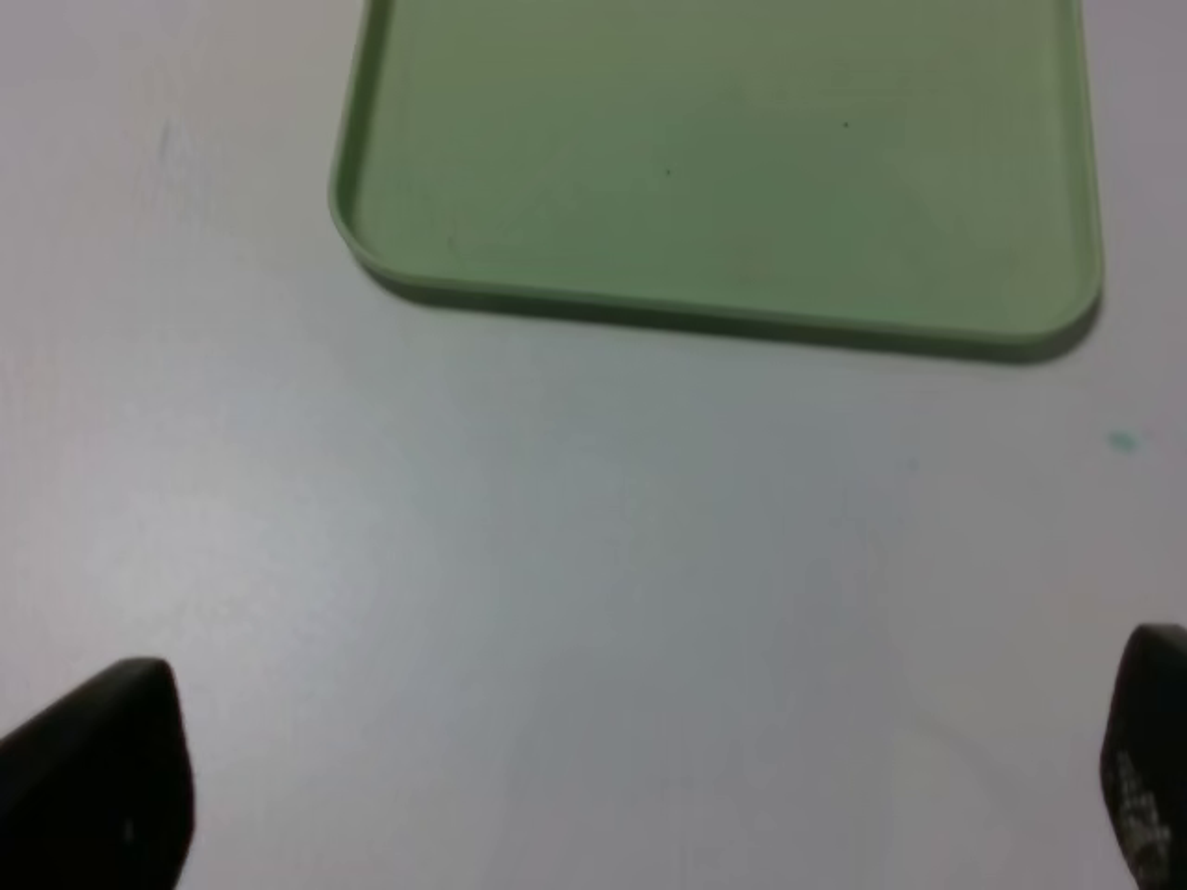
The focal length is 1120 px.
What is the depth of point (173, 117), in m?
0.394
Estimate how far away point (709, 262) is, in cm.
38.4
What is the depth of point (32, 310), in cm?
36.6
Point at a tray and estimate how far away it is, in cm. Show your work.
Position in the image: (722, 314)
Opposite edges: (334, 178), (1097, 178)
Apparent size = 1097 - 334 = 763 px
Real size ≈ 26.5 cm
Distance from the camera = focal length · real size / apparent size = 1120 · 26.5 / 763 = 38.9 cm
